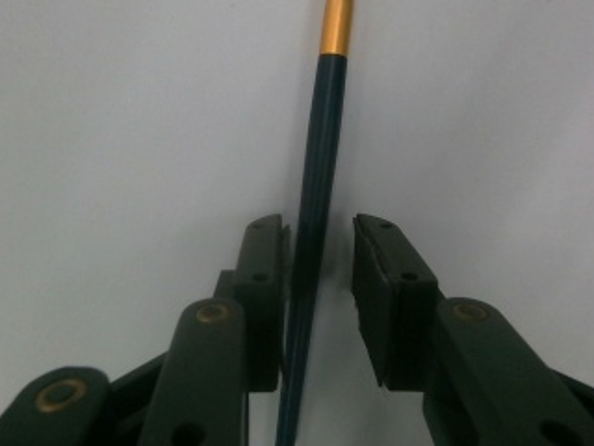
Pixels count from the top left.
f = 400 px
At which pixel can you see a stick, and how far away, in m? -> (314, 186), 0.107 m
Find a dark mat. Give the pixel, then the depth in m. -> not in view
